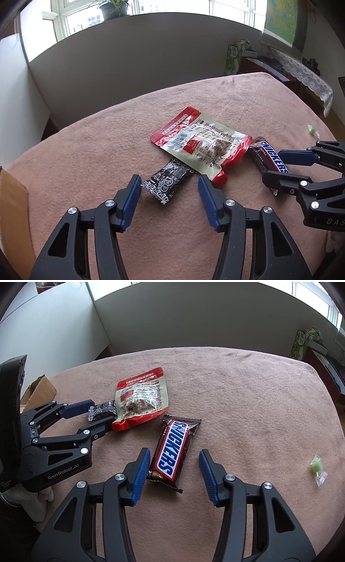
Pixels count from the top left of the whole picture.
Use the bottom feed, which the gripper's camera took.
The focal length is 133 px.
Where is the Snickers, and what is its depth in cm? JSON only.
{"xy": [172, 449], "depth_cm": 11.5}
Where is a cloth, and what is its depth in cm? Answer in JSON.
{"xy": [248, 400], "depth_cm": 14.8}
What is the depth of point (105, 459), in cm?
13.5
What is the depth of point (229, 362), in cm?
19.1
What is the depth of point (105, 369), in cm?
24.1
